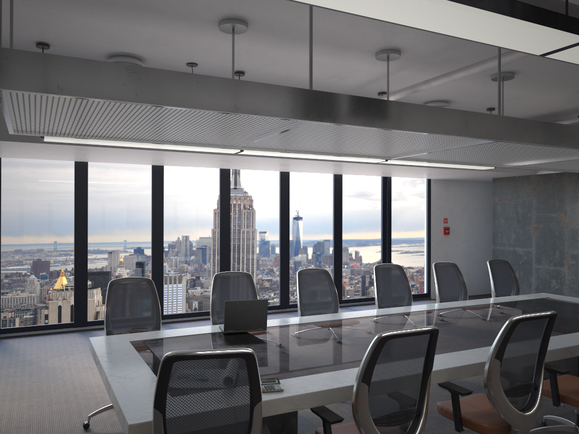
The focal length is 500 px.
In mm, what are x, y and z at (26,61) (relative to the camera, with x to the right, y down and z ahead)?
(-1225, -725, 2334)

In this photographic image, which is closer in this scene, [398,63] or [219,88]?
[219,88]

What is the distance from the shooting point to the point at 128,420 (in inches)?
93.5

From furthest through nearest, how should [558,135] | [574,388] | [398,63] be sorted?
[398,63] → [558,135] → [574,388]

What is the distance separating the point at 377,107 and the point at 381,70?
253cm

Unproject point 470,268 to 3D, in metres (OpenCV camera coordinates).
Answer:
(4.02, 1.15, 11.16)

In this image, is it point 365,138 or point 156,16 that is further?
point 156,16

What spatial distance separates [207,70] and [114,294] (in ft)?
8.73

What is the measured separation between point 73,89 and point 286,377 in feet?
6.52

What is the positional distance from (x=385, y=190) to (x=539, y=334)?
23.6 ft

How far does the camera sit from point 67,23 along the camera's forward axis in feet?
13.9

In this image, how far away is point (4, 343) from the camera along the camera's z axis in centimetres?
681

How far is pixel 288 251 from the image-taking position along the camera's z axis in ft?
30.2

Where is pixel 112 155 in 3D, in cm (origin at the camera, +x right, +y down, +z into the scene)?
(-236, -82, 669)

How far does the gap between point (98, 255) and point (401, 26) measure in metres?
5.65

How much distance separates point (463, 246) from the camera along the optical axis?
36.3ft

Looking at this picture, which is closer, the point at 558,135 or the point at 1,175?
the point at 558,135

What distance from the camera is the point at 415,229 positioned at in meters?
10.5

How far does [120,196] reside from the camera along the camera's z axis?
7869mm

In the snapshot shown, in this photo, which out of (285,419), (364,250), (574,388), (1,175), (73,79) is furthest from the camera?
(364,250)

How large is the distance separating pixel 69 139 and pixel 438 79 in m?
3.73

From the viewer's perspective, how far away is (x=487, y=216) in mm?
11404

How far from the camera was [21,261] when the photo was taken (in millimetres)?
7256
